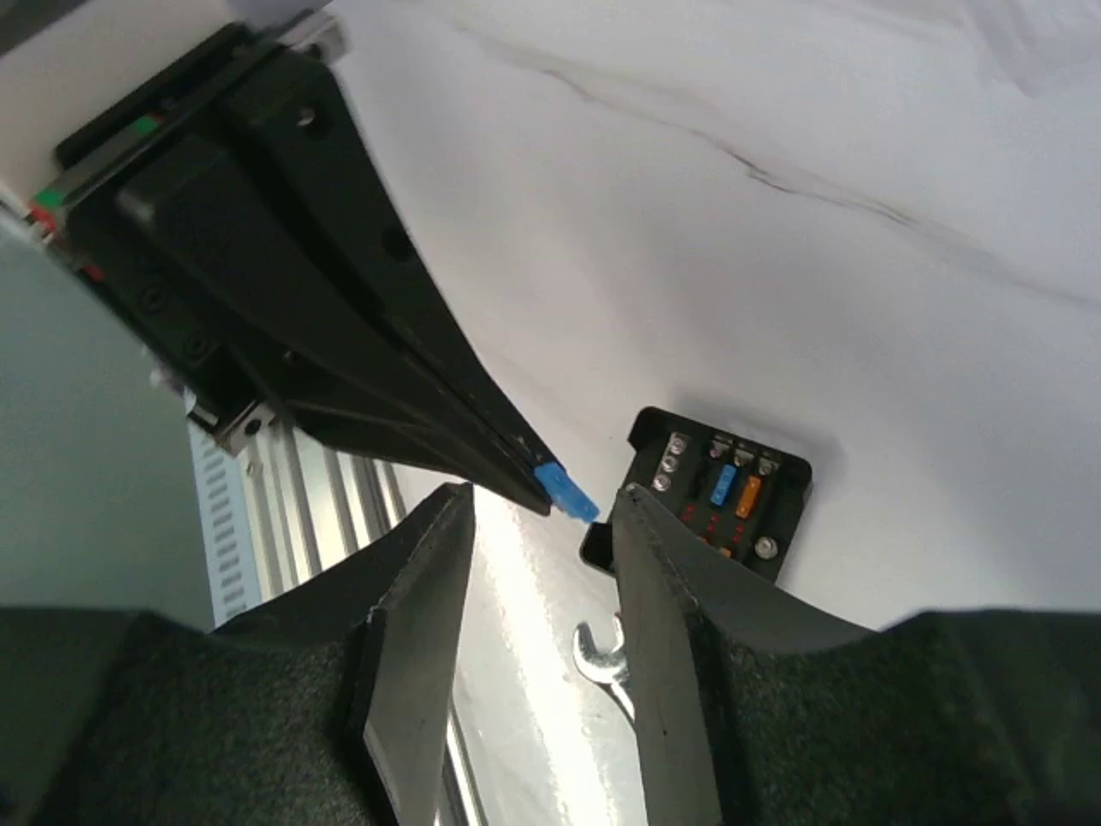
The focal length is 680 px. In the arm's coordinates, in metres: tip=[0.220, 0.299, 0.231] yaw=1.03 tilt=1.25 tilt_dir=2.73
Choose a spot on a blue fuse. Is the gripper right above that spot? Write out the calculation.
Blue fuse: pixel (568, 491)
Going straight down, the gripper lands at: (696, 589)
Offset right in the image ≈ -0.002 m
Offset up in the image ≈ 0.009 m
Image right, in the arm's axes = (cos(yaw), sin(yaw)) = (cos(1.03), sin(1.03)) = (0.515, 0.857)
Image up, in the arm's axes = (-sin(yaw), cos(yaw)) = (-0.857, 0.515)
Move = offset right * image right + offset up * image up = -0.002 * (0.515, 0.857) + 0.009 * (-0.857, 0.515) = (-0.009, 0.003) m
New position = tip + move = (0.220, 0.299) + (-0.009, 0.003) = (0.211, 0.302) m
Distance to move = sqrt((-0.009)^2 + 0.003^2) = 0.009 m
Lined up (within 0.02 m)? 0.009 < 0.02, so yes
